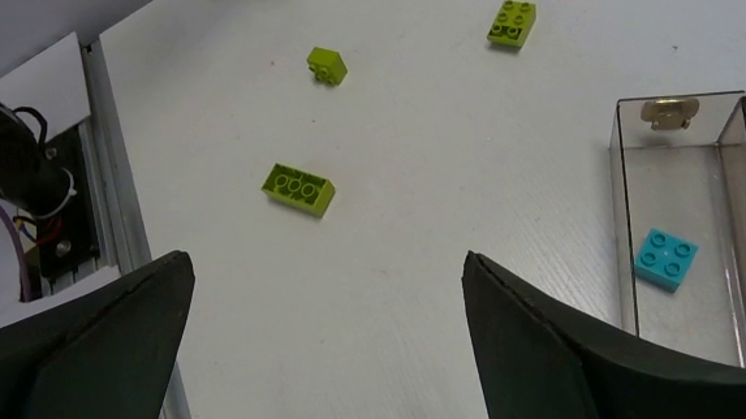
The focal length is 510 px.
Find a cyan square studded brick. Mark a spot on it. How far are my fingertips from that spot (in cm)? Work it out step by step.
Where the fingertips would meet: at (327, 264), depth ≈ 14.9 cm
Cyan square studded brick: at (665, 258), depth ≈ 35.6 cm
Forward = object depth − fingertip depth = 35.6 − 14.9 = 20.7 cm
Right of the fingertips ≈ 22.9 cm
Down from the fingertips ≈ 1.9 cm
Total distance = √(forward² + right² + down²) = √(20.7² + 22.9² + 1.9²) = 30.9 cm
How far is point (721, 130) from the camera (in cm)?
38.3
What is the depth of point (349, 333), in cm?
42.9
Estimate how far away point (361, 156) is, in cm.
50.3
